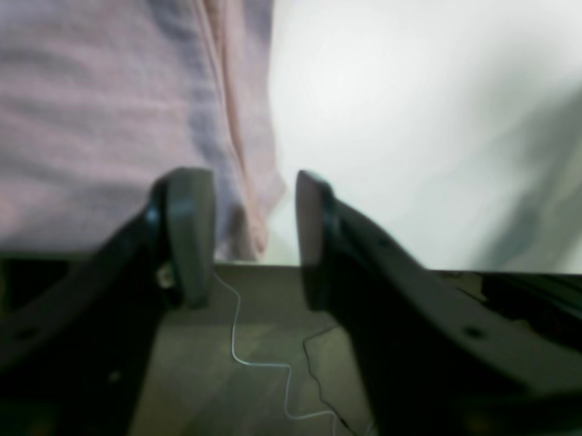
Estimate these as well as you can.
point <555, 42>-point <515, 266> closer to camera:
Point <555, 42>
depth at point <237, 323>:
103.3 centimeters
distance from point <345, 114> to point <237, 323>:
96.6 centimeters
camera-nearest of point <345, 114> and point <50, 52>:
Point <50, 52>
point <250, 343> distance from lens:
106.7 centimeters
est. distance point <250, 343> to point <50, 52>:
106.2 centimeters
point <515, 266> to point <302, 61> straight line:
20.2 centimeters
